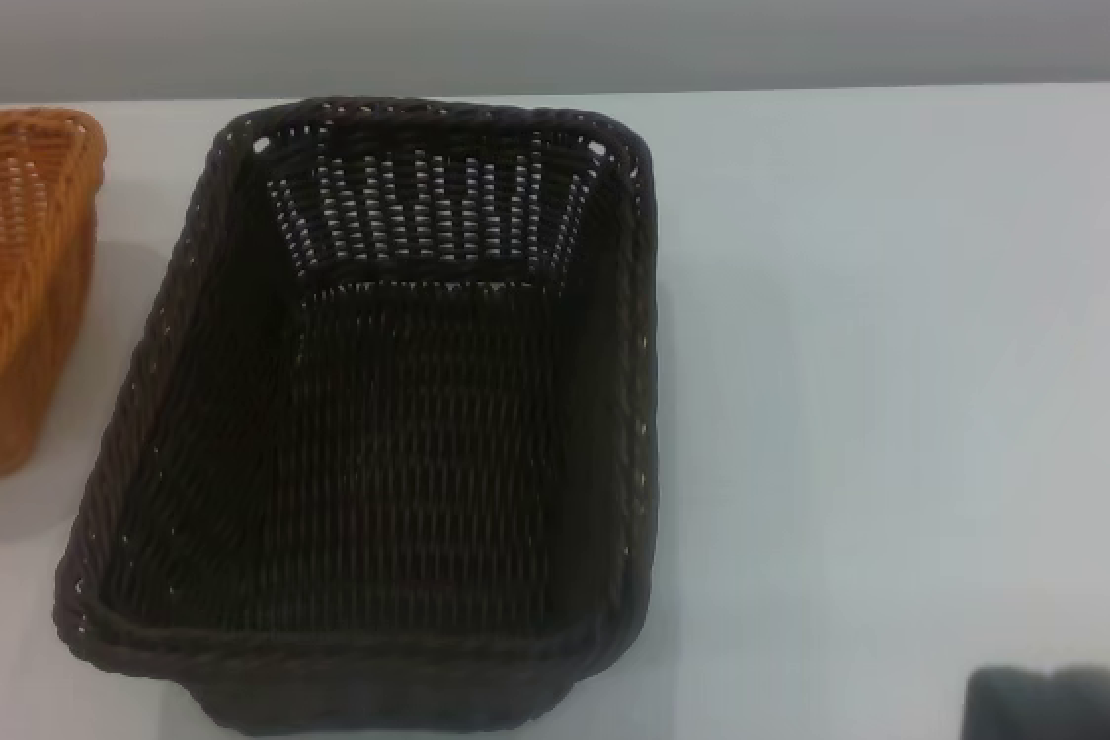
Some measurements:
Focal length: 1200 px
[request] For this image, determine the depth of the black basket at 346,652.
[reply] 38.0cm
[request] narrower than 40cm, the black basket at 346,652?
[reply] Yes
